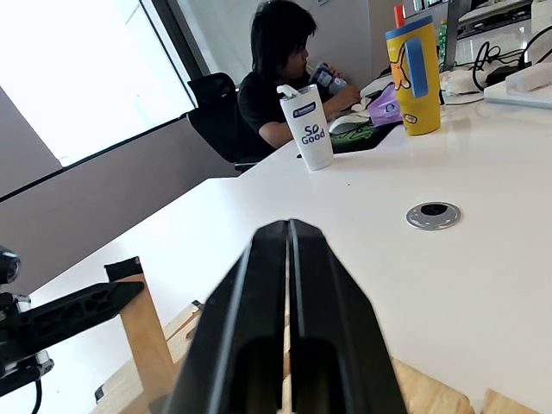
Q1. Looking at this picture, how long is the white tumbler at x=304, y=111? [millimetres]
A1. 168

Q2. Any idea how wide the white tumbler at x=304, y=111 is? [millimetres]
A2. 76

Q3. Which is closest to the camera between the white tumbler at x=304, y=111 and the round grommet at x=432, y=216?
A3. round grommet

